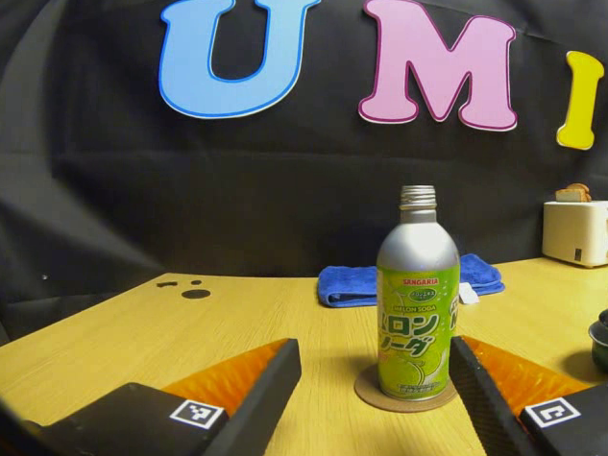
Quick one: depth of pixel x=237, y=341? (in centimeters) 35.1 cm
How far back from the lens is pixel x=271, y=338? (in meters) 0.361 m
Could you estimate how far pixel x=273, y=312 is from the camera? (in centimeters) 44.7 cm
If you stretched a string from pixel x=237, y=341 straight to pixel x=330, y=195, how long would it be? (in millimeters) 325 mm
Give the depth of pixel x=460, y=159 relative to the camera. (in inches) 20.6 in
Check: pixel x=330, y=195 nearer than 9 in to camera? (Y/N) N
